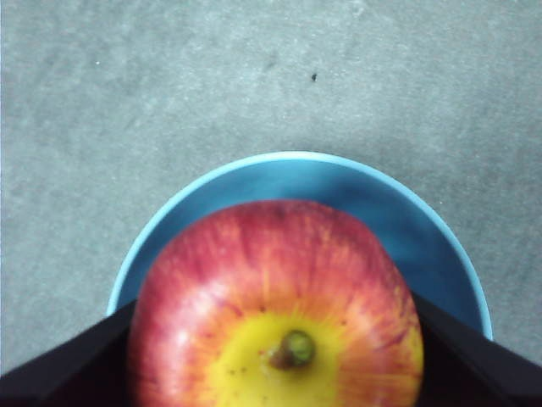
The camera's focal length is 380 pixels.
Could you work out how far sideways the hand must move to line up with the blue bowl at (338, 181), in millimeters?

21 mm to the right.

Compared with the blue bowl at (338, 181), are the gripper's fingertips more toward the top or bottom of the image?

Bottom.

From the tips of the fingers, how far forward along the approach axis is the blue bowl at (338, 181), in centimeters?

2.9 cm.

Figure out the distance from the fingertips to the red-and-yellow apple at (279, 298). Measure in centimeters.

5.1 cm.

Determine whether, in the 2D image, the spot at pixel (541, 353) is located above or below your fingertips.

Below.

